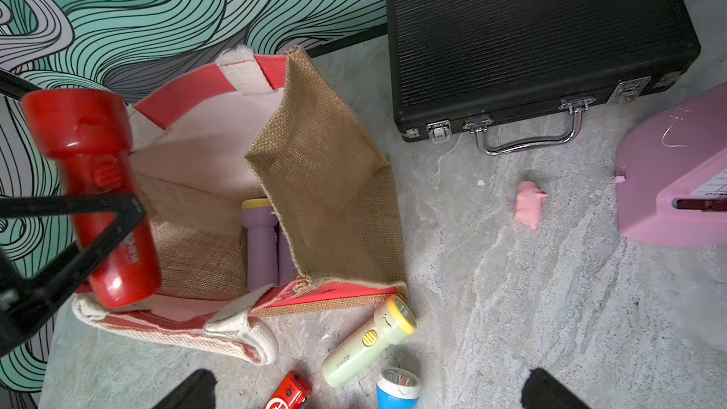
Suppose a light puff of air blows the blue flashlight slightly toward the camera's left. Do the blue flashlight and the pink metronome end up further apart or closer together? Further apart.
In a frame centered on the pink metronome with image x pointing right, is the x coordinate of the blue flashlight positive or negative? Negative.
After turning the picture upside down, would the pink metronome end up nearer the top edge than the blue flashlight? No.
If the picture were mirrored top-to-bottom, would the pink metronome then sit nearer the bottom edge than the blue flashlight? Yes.
